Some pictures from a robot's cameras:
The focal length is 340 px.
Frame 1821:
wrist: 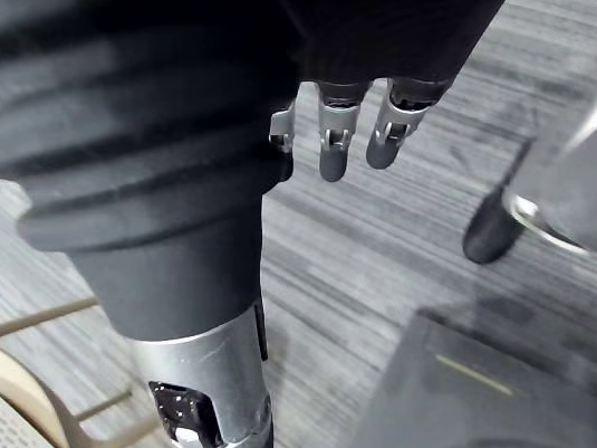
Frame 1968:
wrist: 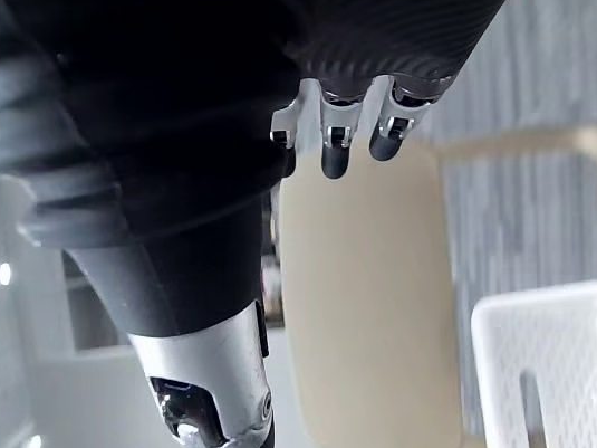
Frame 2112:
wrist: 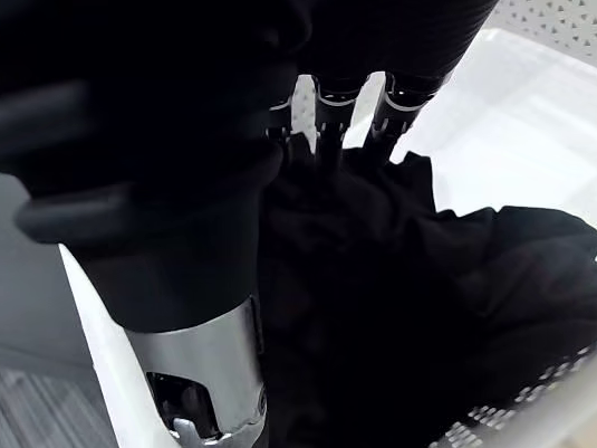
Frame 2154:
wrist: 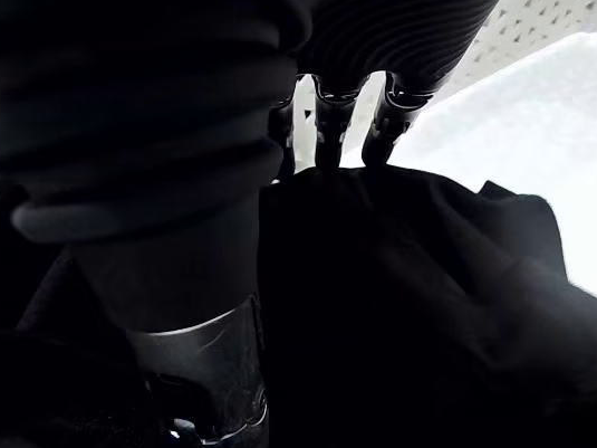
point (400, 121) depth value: 131 millimetres
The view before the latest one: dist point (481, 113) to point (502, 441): 270 millimetres
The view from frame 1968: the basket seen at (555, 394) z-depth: 340 millimetres
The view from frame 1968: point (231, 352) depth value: 71 millimetres
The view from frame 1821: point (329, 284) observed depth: 644 millimetres
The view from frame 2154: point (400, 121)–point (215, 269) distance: 100 millimetres
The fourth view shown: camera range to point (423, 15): 77 millimetres
